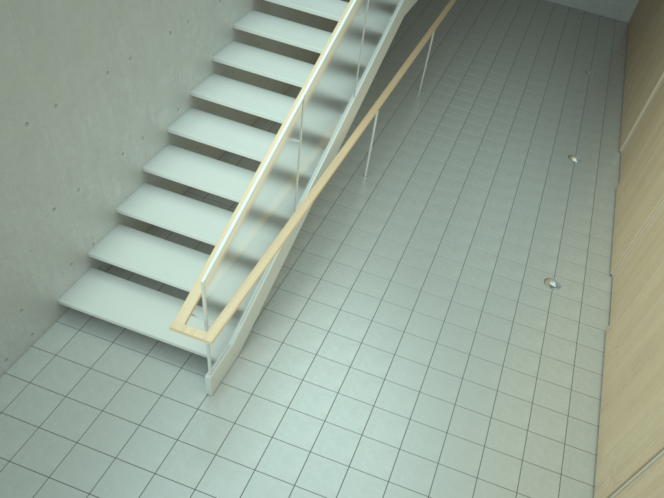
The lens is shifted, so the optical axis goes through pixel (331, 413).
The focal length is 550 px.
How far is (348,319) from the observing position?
521 cm

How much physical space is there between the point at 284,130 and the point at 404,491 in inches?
111

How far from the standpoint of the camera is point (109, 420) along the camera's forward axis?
4.24 m

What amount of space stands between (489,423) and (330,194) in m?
3.43

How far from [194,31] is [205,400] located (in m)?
3.57

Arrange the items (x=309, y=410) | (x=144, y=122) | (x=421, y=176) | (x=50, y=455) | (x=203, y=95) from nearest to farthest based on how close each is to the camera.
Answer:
(x=50, y=455)
(x=309, y=410)
(x=144, y=122)
(x=203, y=95)
(x=421, y=176)

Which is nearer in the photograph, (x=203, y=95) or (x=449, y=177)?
(x=203, y=95)

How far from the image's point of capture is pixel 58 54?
3785mm

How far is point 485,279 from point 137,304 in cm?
350

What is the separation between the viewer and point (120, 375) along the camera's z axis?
4.50 metres

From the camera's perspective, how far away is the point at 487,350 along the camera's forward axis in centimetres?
520

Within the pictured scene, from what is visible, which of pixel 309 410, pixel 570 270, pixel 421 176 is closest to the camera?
pixel 309 410

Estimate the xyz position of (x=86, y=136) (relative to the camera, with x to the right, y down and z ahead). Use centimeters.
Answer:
(-193, -218, 432)

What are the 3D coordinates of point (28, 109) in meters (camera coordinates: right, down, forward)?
(-2.04, -2.04, 3.70)

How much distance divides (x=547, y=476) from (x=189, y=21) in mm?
5151

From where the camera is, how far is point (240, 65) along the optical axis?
5.60 m

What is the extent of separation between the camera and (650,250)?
524cm

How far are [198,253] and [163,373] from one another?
1.22 m

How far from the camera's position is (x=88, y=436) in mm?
4134

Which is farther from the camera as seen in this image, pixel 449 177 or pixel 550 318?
pixel 449 177

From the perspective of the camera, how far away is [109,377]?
4.48m

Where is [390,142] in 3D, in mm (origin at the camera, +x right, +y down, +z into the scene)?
(766, -3587, 7276)
